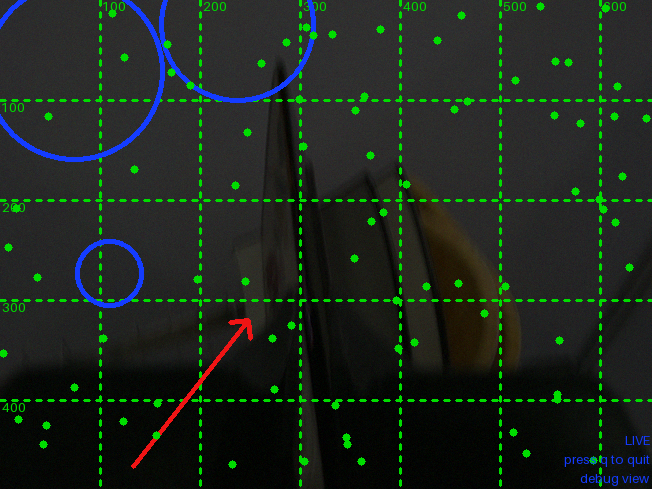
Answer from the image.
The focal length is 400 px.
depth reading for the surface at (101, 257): 49.3 centimetres.
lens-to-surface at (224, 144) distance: 44.4 centimetres.
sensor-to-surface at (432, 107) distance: 47.1 centimetres.
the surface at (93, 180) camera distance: 43.7 centimetres.
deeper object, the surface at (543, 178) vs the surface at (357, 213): The surface at (543, 178).
